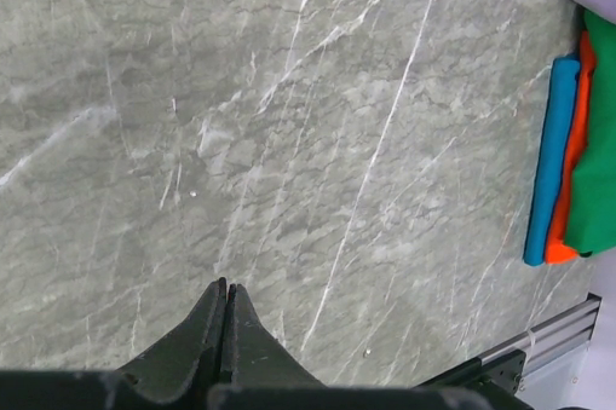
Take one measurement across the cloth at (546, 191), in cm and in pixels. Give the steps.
Physical size ≈ 21.7 cm
Edges: (536, 265), (567, 57)
Apparent size = √((567 - 536)² + (265 - 57)²) = 210 px
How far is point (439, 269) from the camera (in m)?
0.458
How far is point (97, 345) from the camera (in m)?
0.298
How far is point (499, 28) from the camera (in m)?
0.392
